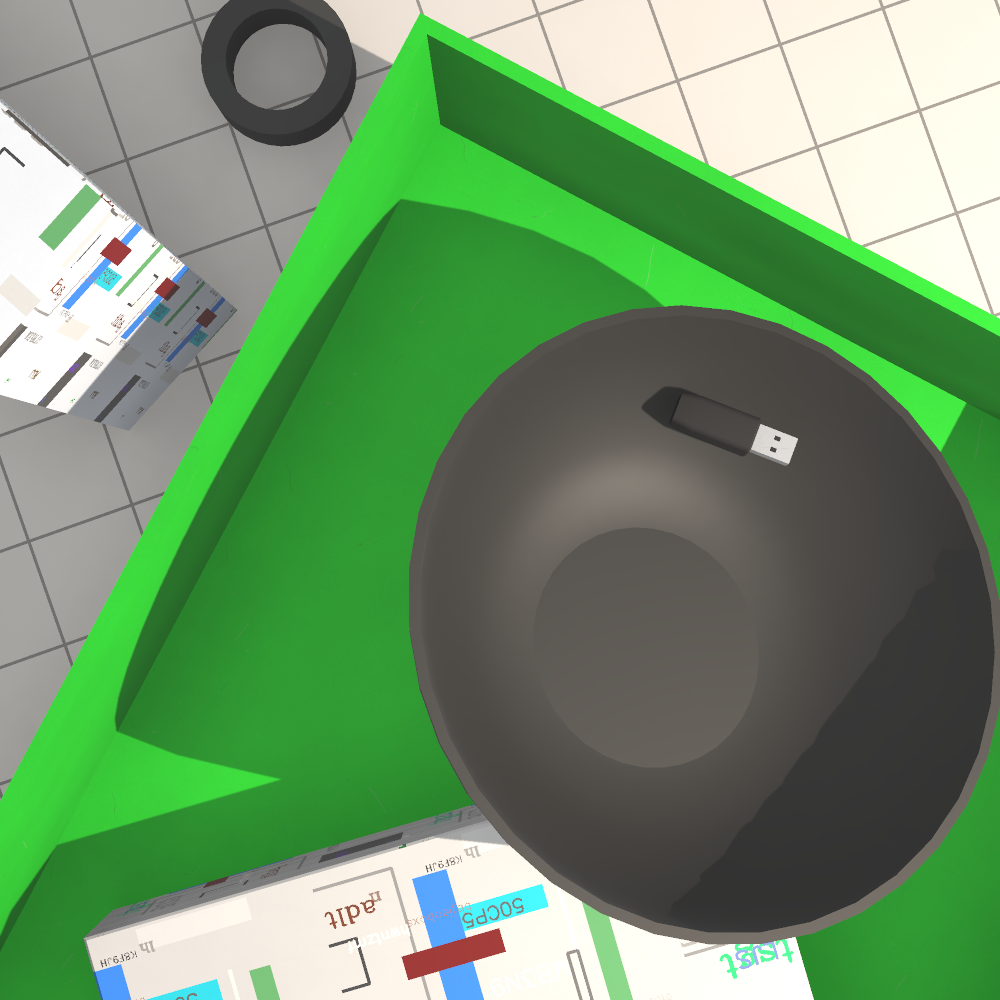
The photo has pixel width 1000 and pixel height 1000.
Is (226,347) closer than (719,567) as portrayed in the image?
No

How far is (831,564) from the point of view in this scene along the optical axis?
1.985ft

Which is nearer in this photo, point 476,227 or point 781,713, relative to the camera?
point 781,713

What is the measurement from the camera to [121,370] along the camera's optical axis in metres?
0.572

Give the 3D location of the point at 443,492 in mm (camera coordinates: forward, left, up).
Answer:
(542, 15, 2)

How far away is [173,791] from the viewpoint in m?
0.643

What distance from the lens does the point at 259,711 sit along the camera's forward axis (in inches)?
25.33

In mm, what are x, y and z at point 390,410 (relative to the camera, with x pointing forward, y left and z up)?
(645, 35, 29)

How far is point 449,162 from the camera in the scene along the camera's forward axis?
646mm

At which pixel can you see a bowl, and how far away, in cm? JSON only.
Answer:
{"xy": [705, 628], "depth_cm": 60.0}

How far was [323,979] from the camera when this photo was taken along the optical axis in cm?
59.5

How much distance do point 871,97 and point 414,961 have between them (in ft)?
1.012

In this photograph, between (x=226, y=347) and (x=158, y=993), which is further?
(x=226, y=347)

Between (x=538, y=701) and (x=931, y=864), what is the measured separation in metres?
0.154

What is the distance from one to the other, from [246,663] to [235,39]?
0.652 ft

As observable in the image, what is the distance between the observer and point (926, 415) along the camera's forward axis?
645 mm

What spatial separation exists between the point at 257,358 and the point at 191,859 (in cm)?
19.0

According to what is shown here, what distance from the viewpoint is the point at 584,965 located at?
1.953ft
